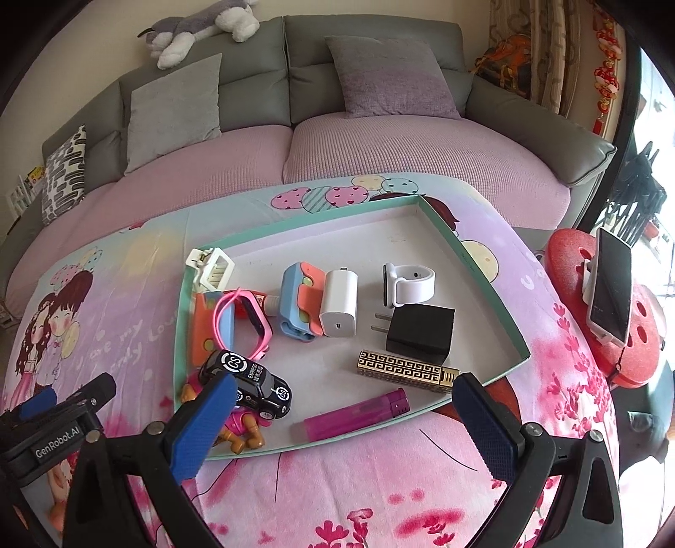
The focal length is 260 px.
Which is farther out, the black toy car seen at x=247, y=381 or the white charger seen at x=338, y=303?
the white charger
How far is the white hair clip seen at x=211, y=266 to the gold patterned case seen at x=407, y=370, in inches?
approx. 8.3 inches
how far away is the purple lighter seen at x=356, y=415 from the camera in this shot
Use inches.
approx. 7.0 inches
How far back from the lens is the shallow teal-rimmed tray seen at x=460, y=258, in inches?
approx. 9.8 inches
